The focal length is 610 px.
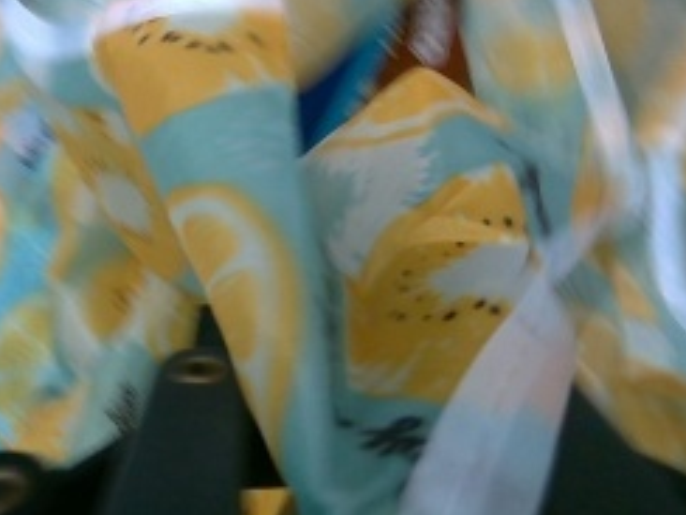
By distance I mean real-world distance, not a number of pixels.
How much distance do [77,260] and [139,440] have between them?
0.133 meters

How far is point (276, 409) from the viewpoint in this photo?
0.075 meters

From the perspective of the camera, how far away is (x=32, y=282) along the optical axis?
181 mm

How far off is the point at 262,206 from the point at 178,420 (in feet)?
0.102

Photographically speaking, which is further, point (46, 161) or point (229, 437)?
point (46, 161)

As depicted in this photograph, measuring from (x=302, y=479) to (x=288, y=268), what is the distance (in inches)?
1.03

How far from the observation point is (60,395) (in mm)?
169

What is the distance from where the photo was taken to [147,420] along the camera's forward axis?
67 mm

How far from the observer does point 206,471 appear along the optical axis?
0.060m

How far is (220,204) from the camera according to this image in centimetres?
8.4

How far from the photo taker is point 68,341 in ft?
0.569

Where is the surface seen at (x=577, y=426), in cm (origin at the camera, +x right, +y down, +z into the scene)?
(2.5, 1.8, 7.0)

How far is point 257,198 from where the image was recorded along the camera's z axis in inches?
3.31

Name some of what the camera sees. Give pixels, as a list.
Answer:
- white strap (507,384)

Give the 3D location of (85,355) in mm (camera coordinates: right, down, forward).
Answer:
(-75, 29, 171)

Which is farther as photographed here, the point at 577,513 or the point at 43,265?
the point at 43,265
